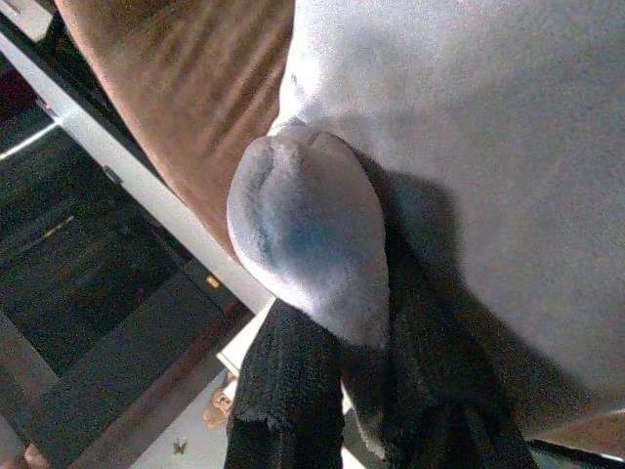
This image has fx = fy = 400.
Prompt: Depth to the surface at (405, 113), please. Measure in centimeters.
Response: 7.9

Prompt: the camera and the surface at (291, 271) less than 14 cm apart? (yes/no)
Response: yes

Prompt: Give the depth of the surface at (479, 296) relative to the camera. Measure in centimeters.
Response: 7.6

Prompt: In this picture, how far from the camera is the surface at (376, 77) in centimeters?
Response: 8.3

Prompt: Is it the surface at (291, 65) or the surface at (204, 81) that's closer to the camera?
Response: surface at (291, 65)

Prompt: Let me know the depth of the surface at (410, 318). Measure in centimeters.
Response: 6.6

